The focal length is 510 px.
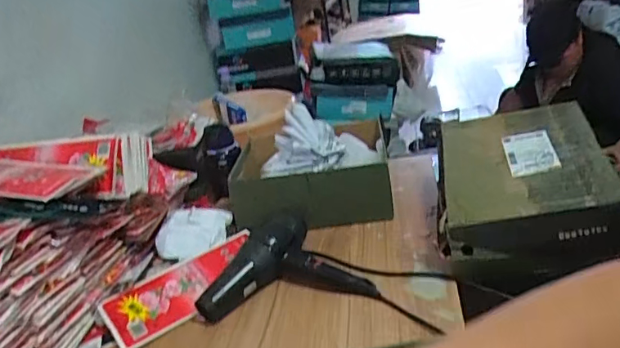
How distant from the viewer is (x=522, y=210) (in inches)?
29.99

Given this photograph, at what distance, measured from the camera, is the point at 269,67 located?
2228 millimetres

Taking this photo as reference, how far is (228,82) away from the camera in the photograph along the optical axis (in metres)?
2.013

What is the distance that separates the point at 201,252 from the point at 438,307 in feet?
1.459

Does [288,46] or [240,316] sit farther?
[288,46]

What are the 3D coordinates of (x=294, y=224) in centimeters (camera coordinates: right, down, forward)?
(-2.9, 9.1, 92.1)

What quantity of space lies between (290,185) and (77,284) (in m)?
0.417

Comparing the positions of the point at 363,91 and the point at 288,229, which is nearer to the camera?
the point at 288,229

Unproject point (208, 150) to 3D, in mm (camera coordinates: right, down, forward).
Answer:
(-231, -53, 1164)

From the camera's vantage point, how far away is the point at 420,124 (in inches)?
108.87

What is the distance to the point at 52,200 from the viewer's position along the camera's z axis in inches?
30.20

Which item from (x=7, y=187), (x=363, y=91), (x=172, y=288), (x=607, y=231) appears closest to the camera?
(x=607, y=231)

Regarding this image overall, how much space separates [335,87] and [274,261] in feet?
4.289

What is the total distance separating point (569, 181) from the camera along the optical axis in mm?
789

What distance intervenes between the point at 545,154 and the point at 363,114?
1.273 metres

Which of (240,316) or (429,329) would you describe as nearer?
(429,329)

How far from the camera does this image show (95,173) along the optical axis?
87.6 cm

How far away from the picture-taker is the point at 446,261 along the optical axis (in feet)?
2.609

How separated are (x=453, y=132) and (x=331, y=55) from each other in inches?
46.70

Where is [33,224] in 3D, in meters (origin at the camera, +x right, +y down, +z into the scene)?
(-0.403, 0.073, 0.743)

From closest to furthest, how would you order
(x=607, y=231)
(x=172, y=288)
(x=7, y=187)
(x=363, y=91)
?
1. (x=607, y=231)
2. (x=7, y=187)
3. (x=172, y=288)
4. (x=363, y=91)

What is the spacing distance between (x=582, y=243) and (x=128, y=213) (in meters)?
0.791

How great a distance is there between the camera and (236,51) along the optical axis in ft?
7.593
